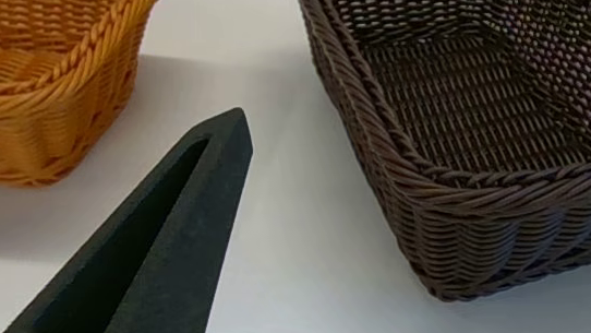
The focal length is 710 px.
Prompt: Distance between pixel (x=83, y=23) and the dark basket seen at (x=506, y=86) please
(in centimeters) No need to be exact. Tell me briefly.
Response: Just about 29 centimetres.

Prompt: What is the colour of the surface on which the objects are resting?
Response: White or pale grey

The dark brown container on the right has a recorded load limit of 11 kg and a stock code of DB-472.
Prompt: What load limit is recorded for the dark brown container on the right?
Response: The recorded load limit of the dark brown container is 11 kg.

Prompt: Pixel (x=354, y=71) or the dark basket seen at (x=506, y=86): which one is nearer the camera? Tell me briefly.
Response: Pixel (x=354, y=71) is the nearer one.

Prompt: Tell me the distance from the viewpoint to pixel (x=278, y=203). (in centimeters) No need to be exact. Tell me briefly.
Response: It's about 40 centimetres away.

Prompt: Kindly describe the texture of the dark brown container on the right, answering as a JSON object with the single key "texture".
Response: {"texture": "woven wicker"}

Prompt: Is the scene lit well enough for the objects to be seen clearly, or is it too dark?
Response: Lit well enough

